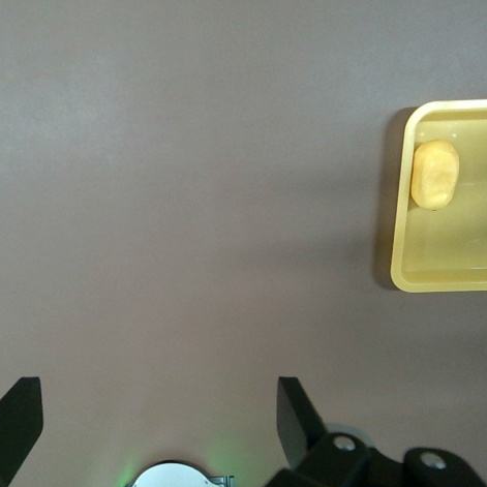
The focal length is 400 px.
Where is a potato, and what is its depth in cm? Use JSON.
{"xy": [434, 173], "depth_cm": 51.7}
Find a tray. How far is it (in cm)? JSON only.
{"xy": [399, 206], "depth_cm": 55.4}
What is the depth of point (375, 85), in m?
0.530
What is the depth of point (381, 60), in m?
0.522
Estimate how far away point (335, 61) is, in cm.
52.4
